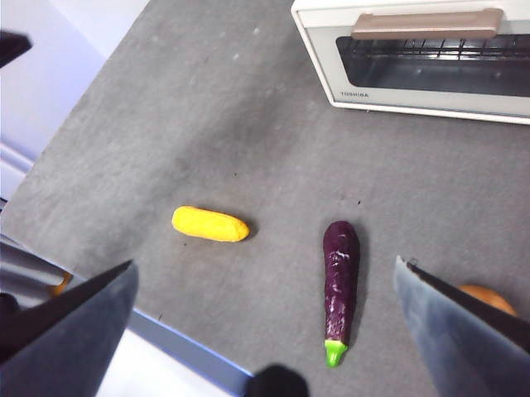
Should I tell a person facing the camera to turn to their right from the eggplant @ (339, 277) to find the corn @ (209, 224)?
[a] yes
[b] no
[a]
If a box is put right beside the corn @ (209, 224) on its left-hand side in the picture, is it horizontally closer to the eggplant @ (339, 277) than the corn @ (209, 224) is?
[a] no
[b] yes
[a]
